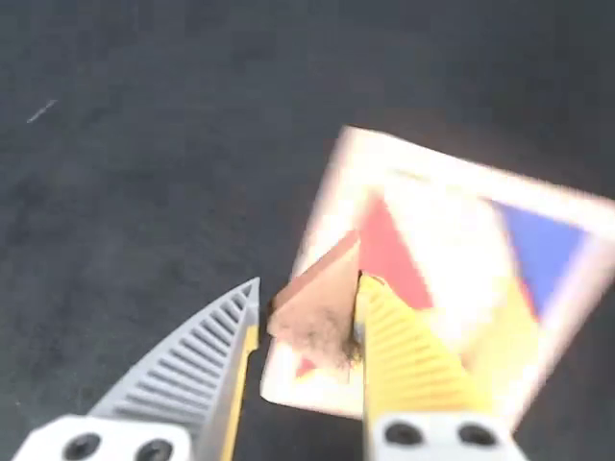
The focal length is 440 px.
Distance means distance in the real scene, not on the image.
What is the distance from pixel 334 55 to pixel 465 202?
0.248ft

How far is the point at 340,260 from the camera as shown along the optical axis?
0.382 ft

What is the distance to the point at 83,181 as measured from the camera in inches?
6.26

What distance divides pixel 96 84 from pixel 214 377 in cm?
11.2

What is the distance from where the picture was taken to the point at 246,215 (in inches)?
6.61

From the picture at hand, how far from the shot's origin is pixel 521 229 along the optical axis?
0.578 ft

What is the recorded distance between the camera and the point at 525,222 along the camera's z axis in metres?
0.175

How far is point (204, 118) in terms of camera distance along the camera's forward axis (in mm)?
156

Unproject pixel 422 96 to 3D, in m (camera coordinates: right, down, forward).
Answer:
(0.045, -0.047, 0.159)

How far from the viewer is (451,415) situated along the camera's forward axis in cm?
7.6

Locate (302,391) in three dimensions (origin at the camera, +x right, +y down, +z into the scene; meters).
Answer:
(0.002, 0.073, 0.191)

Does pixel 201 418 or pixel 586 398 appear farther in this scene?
pixel 586 398

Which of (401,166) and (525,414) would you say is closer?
(401,166)

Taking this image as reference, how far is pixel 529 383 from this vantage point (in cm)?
20.1

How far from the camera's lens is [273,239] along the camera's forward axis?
172mm

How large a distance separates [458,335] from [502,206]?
0.192 ft

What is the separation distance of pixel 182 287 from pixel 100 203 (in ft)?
0.146

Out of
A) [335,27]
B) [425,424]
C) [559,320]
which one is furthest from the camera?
[559,320]

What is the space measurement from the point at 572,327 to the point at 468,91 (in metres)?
0.117

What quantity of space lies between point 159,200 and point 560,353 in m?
0.187

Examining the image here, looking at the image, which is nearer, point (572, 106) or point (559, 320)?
point (572, 106)

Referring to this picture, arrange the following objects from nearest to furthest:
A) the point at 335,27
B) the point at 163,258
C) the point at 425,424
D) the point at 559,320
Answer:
1. the point at 425,424
2. the point at 335,27
3. the point at 163,258
4. the point at 559,320

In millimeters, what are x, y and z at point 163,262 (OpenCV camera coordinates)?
(-52, 15, 171)
